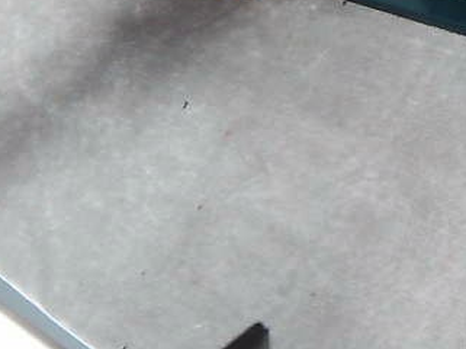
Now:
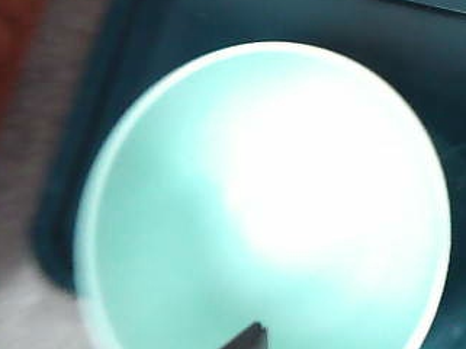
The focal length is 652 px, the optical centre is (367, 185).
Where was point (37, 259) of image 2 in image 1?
out of view
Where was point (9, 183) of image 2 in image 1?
out of view
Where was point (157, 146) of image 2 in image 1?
out of view
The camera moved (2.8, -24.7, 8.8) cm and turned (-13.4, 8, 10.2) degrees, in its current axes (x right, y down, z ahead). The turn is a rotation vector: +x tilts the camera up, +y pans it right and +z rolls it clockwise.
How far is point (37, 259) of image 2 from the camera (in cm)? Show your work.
Same point in image 1: out of view, so can't triangulate
Depth ≈ 28.3 cm
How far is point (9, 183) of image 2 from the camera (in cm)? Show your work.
Same point in image 1: out of view, so can't triangulate
Depth ≈ 29.8 cm
